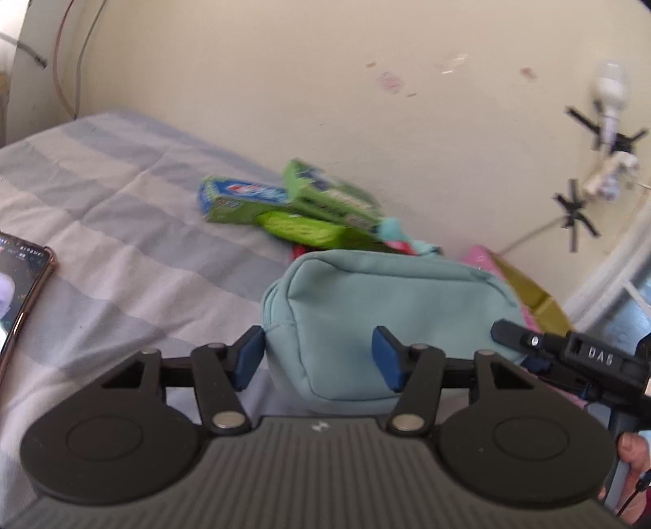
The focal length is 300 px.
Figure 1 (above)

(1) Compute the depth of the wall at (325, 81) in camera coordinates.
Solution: ~0.390 meters
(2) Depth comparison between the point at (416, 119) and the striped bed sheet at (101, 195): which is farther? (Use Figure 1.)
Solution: The point at (416, 119)
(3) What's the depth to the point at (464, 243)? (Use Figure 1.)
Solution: ~0.543 meters
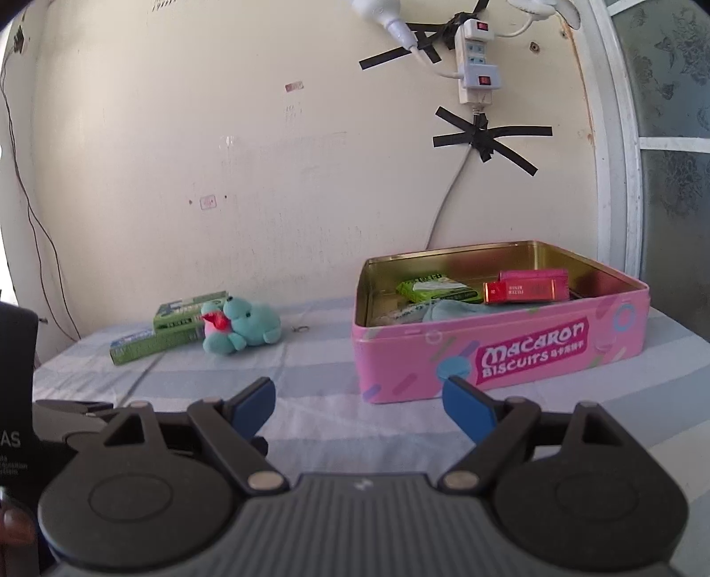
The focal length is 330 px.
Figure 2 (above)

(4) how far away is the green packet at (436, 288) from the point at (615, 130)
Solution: ~0.474 meters
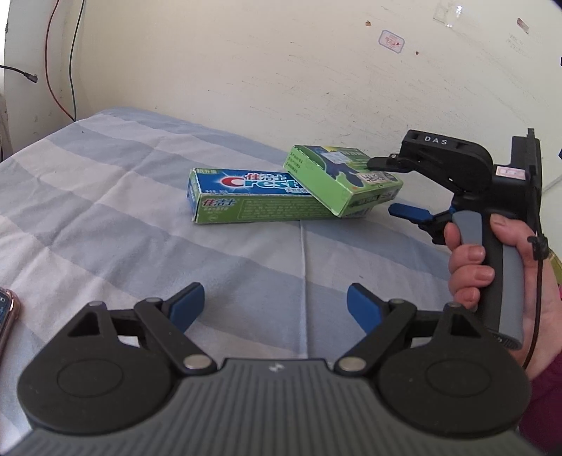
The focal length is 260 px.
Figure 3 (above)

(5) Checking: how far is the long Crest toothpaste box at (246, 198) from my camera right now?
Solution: ~0.206 meters
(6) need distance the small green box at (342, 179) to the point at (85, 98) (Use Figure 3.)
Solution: ~0.481 meters
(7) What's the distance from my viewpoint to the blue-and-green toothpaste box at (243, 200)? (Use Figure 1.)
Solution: ~0.290 meters
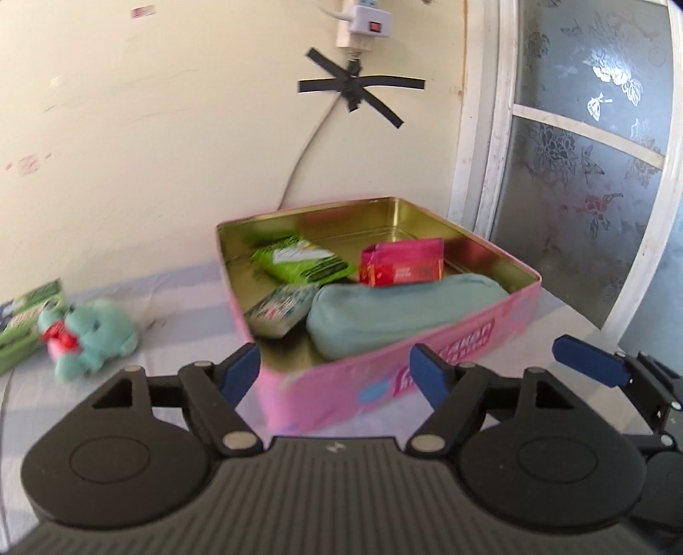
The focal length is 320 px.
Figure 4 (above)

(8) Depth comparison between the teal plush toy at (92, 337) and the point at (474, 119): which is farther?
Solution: The point at (474, 119)
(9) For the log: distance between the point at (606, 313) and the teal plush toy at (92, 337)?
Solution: ~0.709 meters
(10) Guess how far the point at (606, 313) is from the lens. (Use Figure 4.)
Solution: ~0.388 meters
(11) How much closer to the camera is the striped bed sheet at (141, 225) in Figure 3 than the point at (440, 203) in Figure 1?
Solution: 0.310 meters
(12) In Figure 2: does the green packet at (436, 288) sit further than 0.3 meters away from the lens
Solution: Yes
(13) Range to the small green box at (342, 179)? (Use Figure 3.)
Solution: ~0.216 meters
